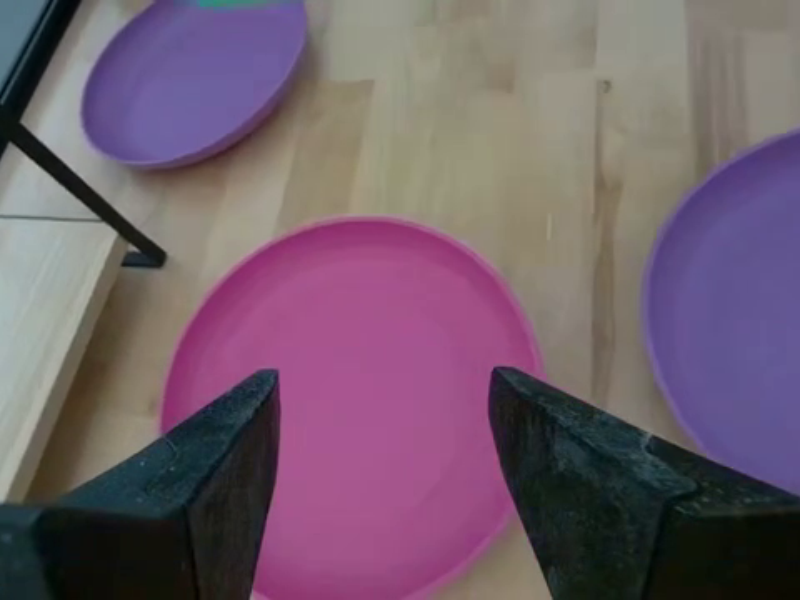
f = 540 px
Projected onto the approach axis, the distance from the fingertips to the magenta plate at (x=350, y=384) comes to 15.2 centimetres.
The off-center distance of the magenta plate at (x=350, y=384) from the gripper centerline is 0.4 centimetres to the left.
